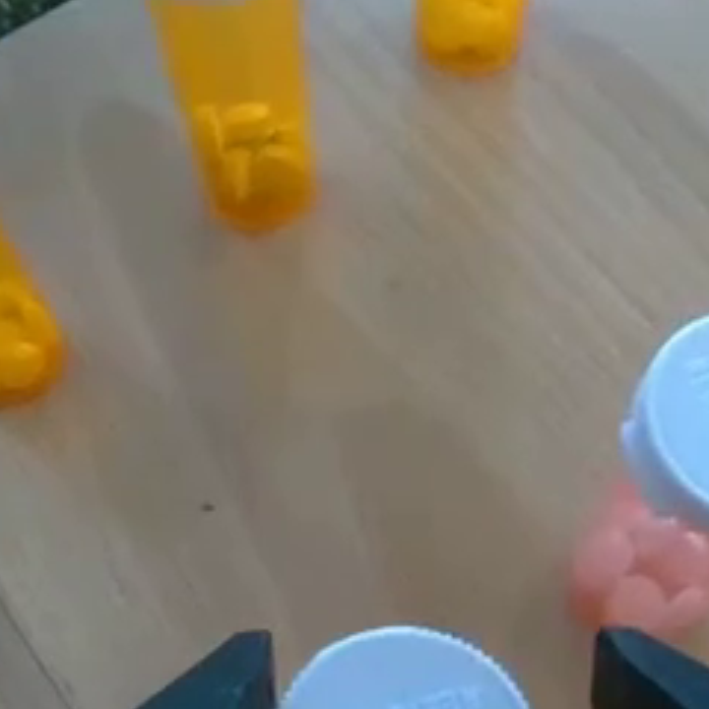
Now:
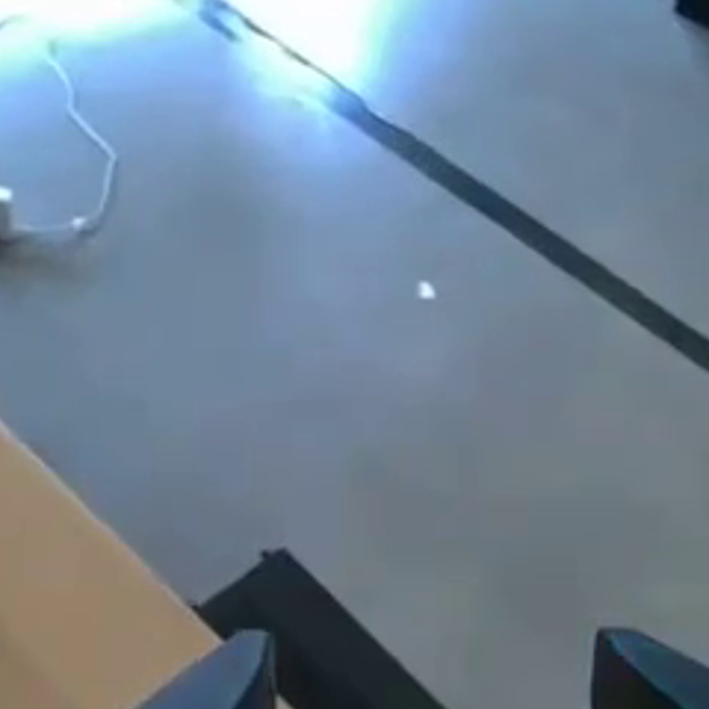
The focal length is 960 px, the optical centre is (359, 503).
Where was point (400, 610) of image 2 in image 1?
hidden
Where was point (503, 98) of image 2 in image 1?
out of view
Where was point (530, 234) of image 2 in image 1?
out of view
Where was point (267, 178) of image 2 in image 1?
out of view
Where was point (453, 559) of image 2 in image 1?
out of view
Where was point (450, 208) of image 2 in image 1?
out of view
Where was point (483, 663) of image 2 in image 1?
out of view
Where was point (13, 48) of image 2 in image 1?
out of view
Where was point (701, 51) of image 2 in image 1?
out of view
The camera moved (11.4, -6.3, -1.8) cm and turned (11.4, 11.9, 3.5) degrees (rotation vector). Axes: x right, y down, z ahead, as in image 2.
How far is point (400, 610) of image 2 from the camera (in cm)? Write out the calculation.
Same point in image 1: hidden, so can't triangulate
Depth ≈ 136.8 cm
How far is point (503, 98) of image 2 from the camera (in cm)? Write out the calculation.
Same point in image 1: out of view, so can't triangulate
Depth ≈ 208.4 cm
